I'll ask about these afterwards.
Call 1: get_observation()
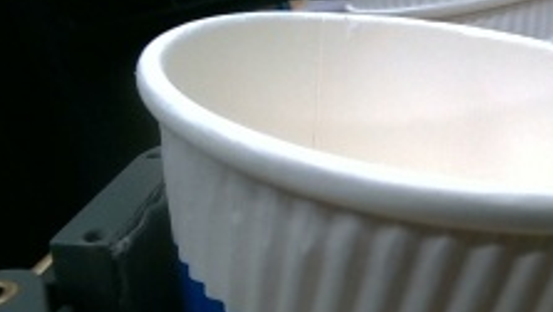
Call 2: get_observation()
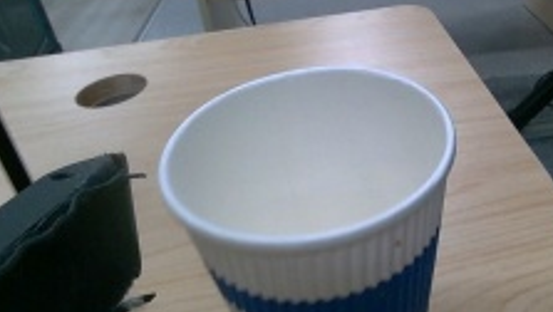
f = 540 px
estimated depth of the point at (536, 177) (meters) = 0.250
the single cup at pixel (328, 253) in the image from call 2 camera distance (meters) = 0.120
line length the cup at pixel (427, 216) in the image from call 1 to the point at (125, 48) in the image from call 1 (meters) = 1.440
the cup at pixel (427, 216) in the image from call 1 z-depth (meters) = 0.043
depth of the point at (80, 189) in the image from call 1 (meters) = 1.494
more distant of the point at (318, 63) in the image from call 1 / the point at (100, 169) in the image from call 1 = point at (100, 169) in the image from call 1
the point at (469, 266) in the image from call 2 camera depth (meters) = 0.215
